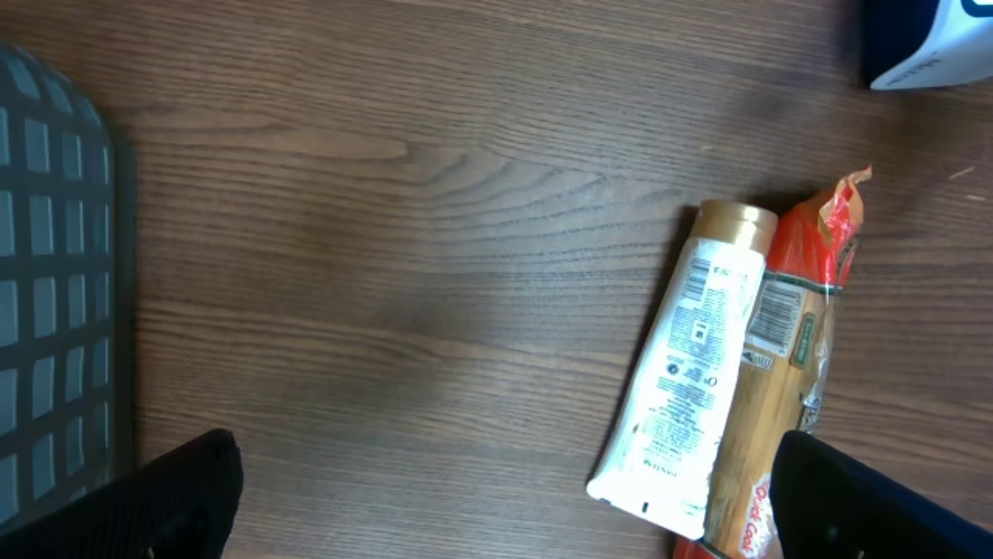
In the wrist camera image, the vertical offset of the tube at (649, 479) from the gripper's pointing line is nineteen centimetres down.
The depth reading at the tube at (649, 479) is thirty-three centimetres.
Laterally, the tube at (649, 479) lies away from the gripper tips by ten centimetres right.
